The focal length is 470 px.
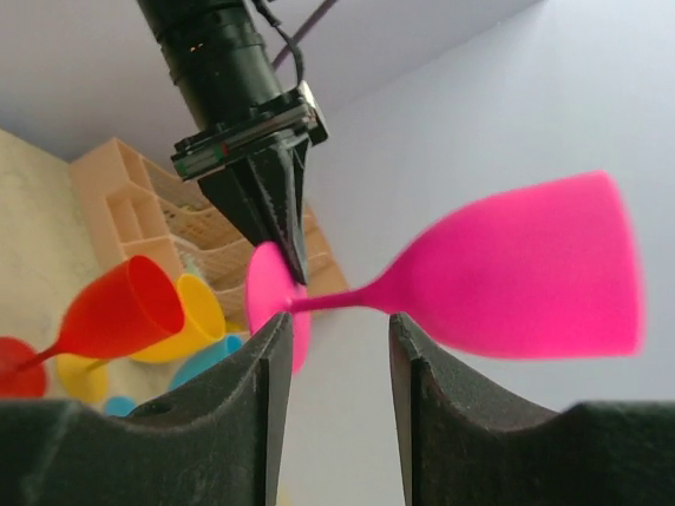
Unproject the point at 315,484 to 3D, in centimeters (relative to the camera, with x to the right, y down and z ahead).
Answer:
(-4.0, 43.1, 84.4)

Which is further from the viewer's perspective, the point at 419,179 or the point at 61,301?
the point at 419,179

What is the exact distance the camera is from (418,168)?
3.073 feet

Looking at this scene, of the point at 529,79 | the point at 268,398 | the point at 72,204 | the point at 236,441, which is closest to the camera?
the point at 236,441

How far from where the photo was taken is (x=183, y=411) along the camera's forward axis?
0.070m

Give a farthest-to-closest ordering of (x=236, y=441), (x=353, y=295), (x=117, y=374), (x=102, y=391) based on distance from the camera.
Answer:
(x=117, y=374) > (x=102, y=391) > (x=353, y=295) > (x=236, y=441)

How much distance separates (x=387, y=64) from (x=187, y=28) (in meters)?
0.747

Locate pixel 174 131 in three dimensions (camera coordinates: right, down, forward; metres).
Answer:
(-0.289, -0.215, 0.830)

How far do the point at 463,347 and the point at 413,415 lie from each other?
124 millimetres

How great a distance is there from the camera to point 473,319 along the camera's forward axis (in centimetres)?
19.9

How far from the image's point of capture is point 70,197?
0.684 meters

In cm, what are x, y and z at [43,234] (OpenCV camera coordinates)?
(-37.2, -2.4, 58.8)

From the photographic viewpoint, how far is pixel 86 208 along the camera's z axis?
688 millimetres

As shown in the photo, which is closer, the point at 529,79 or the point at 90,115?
the point at 90,115

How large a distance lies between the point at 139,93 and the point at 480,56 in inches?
26.10

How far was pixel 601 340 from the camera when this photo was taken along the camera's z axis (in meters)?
0.182

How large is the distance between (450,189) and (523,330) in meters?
0.755

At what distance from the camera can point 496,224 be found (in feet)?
0.651

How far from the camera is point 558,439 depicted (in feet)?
0.124

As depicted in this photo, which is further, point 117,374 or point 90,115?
point 90,115

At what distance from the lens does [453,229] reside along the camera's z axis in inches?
8.25

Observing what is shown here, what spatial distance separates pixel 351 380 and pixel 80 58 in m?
0.670

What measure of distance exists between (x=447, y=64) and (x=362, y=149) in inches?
9.86
